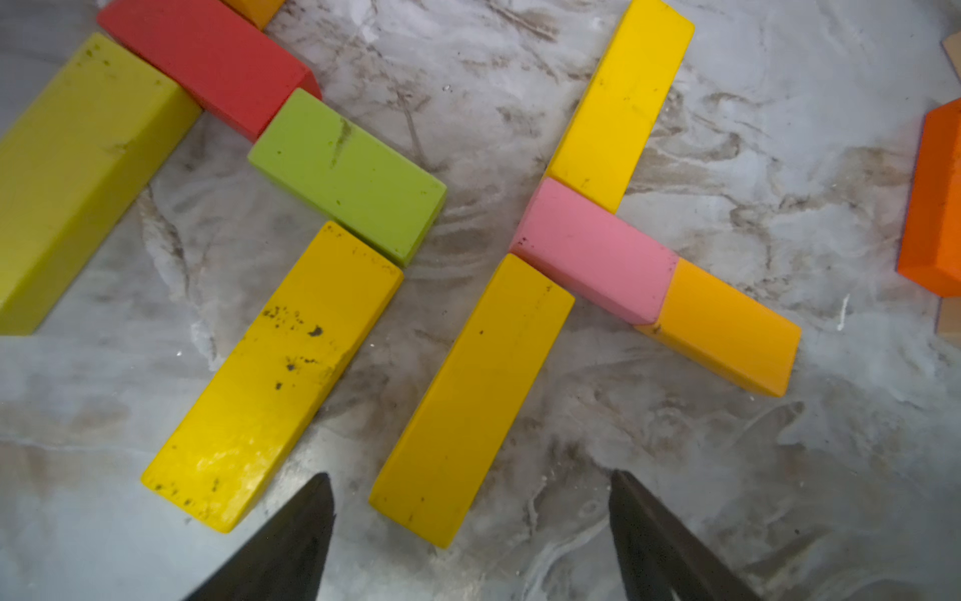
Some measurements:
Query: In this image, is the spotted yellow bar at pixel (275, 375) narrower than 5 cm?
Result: Yep.
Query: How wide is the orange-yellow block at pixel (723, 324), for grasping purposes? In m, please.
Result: 0.031 m.
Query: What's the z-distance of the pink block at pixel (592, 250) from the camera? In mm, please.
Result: 125 mm.
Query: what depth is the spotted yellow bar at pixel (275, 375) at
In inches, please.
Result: 4.1 in.
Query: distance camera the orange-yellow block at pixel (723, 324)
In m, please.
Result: 0.131 m.
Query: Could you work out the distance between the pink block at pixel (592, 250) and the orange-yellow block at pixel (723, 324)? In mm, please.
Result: 59 mm.
